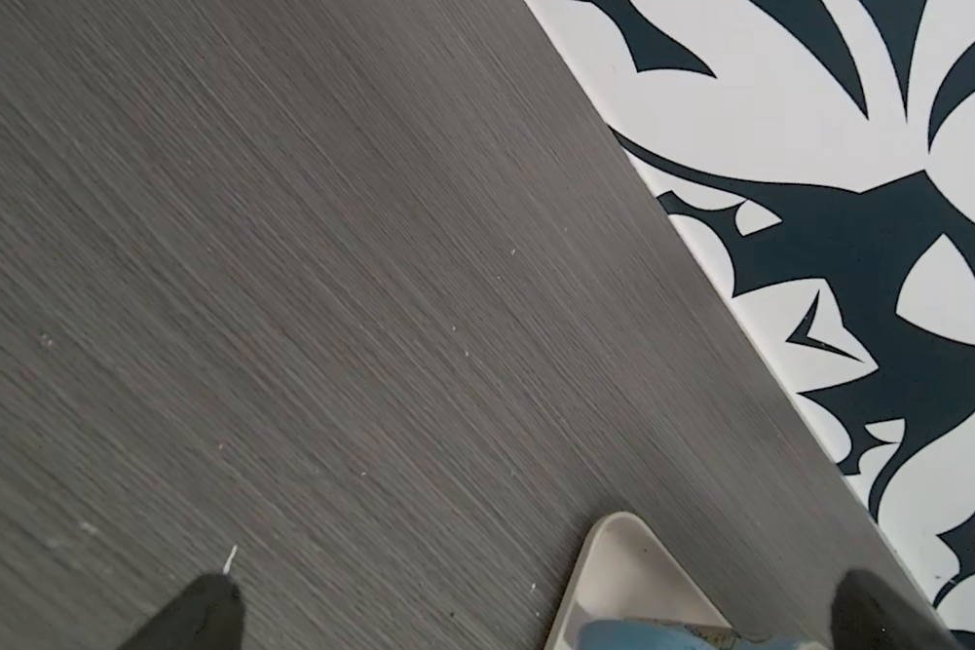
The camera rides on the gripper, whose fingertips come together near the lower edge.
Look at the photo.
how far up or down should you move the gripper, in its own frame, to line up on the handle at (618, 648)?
Down: 20.7 centimeters
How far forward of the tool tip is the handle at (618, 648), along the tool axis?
13.0 centimeters
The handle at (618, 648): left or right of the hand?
Right
